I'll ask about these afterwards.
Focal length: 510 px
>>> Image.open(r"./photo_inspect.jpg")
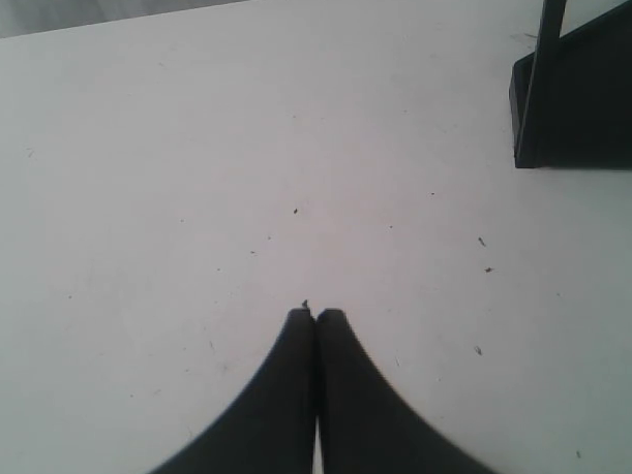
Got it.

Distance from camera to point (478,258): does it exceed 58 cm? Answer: nope
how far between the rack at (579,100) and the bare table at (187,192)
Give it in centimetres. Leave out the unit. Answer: 31.0
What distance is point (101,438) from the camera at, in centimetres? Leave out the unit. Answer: 25.8
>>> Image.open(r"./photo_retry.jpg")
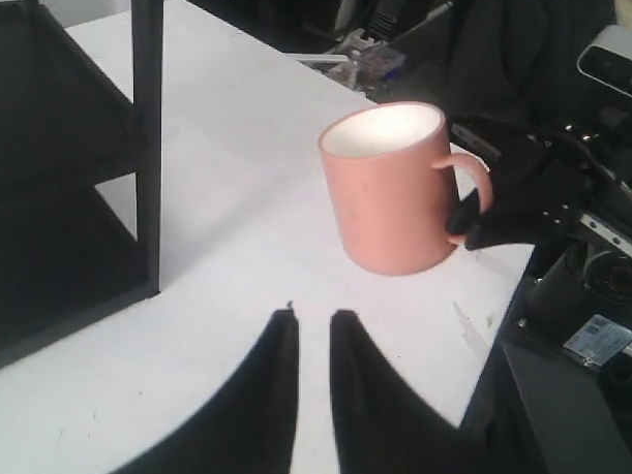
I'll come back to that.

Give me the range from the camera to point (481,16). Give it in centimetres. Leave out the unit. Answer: 83.1
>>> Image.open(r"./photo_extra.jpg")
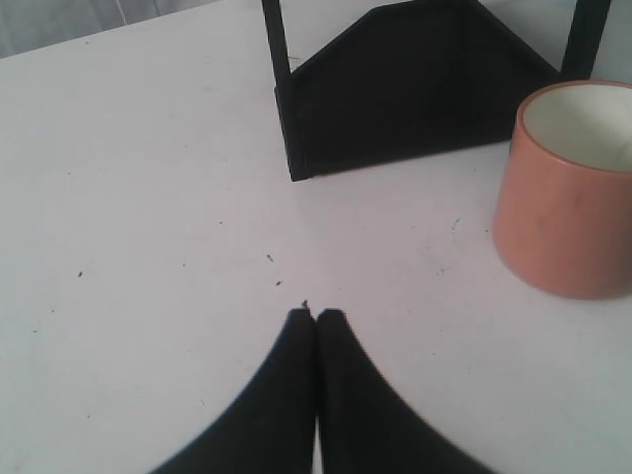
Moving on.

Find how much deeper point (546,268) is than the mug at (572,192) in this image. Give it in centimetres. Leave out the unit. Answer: 3.9
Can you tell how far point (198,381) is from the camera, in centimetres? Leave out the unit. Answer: 27.1
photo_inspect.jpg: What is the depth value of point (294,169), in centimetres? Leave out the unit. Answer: 39.6
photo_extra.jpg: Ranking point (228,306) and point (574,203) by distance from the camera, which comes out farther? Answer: point (228,306)
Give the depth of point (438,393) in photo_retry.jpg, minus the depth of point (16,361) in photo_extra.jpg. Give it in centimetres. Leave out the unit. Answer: -21.2
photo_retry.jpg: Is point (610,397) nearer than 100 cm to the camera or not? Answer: yep
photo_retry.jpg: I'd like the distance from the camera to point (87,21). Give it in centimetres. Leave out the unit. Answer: 88.8
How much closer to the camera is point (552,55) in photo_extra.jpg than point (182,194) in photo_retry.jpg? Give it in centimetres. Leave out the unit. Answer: 11.9
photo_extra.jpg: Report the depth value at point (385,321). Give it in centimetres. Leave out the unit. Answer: 28.5
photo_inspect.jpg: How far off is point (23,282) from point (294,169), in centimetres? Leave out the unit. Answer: 20.4
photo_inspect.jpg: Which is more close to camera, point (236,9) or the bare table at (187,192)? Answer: bare table at (187,192)
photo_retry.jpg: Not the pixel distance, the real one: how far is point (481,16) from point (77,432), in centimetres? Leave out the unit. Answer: 81.0
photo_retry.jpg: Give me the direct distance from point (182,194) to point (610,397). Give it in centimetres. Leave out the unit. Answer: 49.5
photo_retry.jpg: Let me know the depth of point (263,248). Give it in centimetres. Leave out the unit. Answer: 56.4
